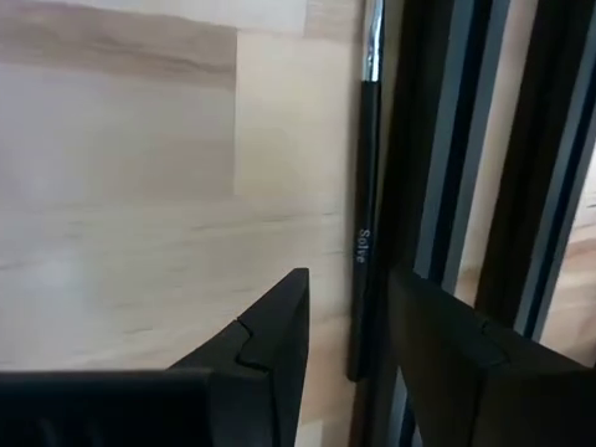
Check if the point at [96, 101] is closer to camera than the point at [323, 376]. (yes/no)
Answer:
Yes.
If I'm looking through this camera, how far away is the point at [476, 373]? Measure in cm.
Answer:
6
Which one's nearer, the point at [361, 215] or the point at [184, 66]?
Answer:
point at [184, 66]
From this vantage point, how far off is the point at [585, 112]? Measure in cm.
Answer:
13
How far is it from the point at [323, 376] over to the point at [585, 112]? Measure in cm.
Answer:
13
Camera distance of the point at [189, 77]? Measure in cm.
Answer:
10
